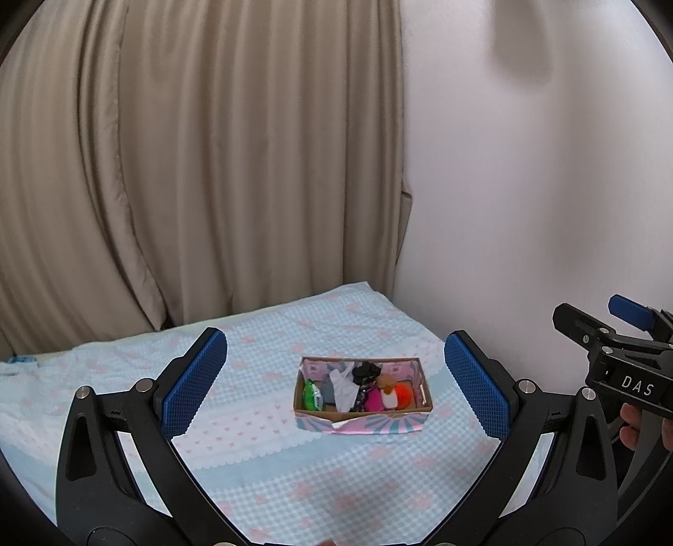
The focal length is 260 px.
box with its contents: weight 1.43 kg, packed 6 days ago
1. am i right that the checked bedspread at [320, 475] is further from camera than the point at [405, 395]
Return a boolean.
False
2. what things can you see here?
a bed with a pastel patterned cover, an open box of small colourful items, long beige curtains, a pale wall and a black gripper with blue pads.
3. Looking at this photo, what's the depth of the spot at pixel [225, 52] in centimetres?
Maybe 59 cm.
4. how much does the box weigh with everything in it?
it weighs 1.43 kg with its contents.
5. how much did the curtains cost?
can't tell what they cost just from the photo.
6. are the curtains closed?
yes, they're drawn shut
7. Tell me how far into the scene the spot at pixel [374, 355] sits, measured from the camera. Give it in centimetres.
76 cm, roughly.
